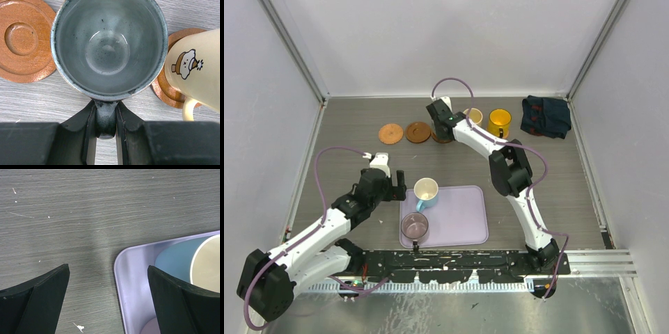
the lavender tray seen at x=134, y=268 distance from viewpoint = 23.2 cm.
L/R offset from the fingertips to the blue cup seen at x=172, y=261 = Right 8.2 cm.
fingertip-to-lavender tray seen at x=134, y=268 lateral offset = Right 4.4 cm.
